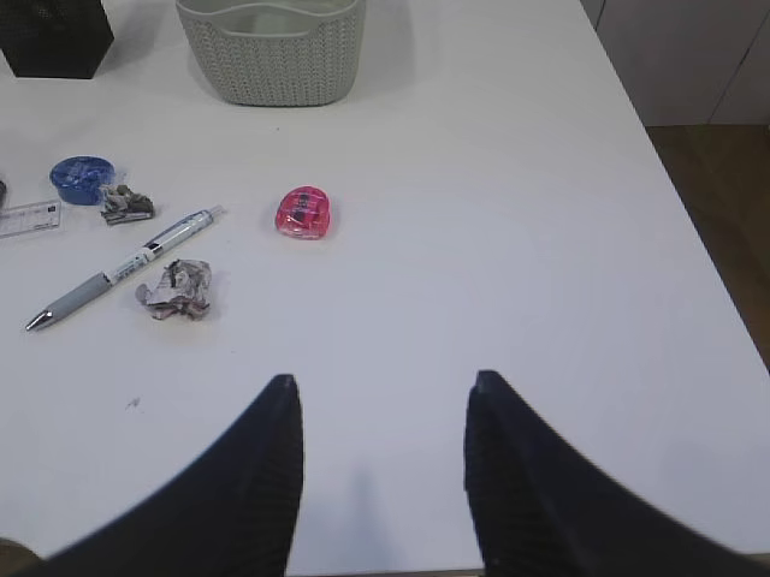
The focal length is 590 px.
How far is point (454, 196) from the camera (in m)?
0.463
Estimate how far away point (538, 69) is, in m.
0.573
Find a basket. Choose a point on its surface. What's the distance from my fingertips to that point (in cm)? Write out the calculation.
Where the fingertips would meet: at (381, 390), depth ≈ 12.1 cm
Basket: at (279, 53), depth ≈ 47.3 cm
Forward = object depth − fingertip depth = 47.3 − 12.1 = 35.2 cm
Right of the fingertips ≈ -8.4 cm
Down from the fingertips ≈ -19.5 cm
Distance = √(forward² + right² + down²) = √(35.2² + (-8.4)² + (-19.5)²) = 41.1 cm
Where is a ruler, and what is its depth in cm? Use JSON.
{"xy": [41, 215], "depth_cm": 43.0}
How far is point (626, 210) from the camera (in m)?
0.455
